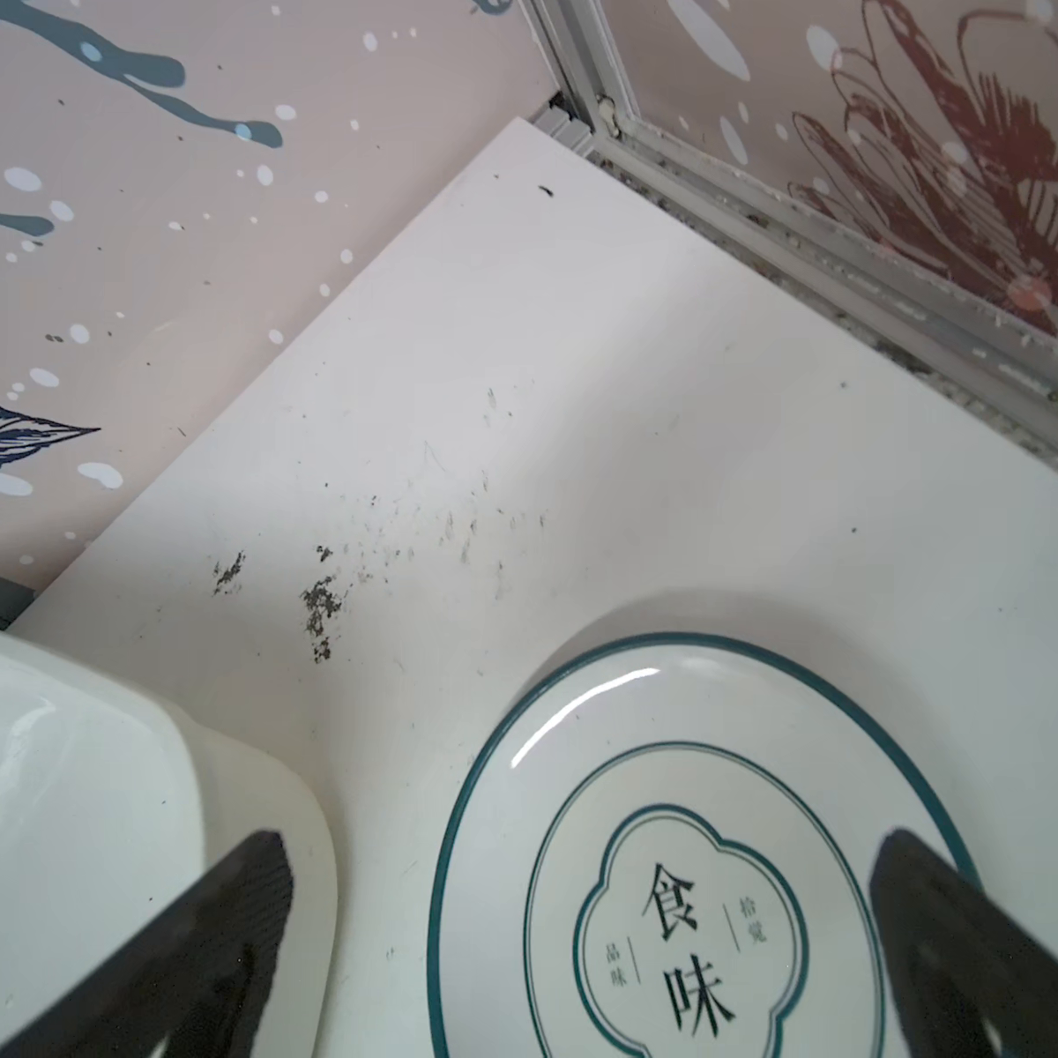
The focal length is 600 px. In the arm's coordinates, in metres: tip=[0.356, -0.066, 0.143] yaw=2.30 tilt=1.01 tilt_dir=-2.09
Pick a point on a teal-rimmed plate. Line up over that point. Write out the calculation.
Teal-rimmed plate: at (686, 795)
Going straight down, the gripper lands at: (755, 848)
Gap right in the image ≈ -0.021 m
Gap up in the image ≈ 0.016 m
Image right, in the arm's axes = (cos(yaw), sin(yaw)) = (cos(2.30), sin(2.30)) = (-0.666, 0.746)
Image up, in the arm's axes = (-sin(yaw), cos(yaw)) = (-0.746, -0.666)
Move = gap right · image right + gap up · image up = -0.021 · (-0.666, 0.746) + 0.016 · (-0.746, -0.666) = (0.002, -0.026) m
Goal = tip + move = (0.356, -0.066) + (0.002, -0.026) = (0.358, -0.092) m
Distance to move = √(0.002² + (-0.026)²) = 0.026 m
Already lined up (within 0.02 m)? 0.026 ≥ 0.02, so no
